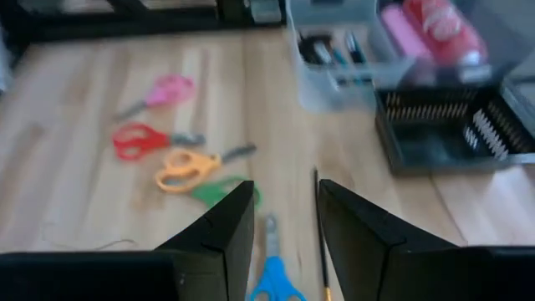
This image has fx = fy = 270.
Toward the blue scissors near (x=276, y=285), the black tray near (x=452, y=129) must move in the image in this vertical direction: down.
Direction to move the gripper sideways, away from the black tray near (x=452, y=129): left.
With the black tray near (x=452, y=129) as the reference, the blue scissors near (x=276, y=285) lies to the left in the picture.
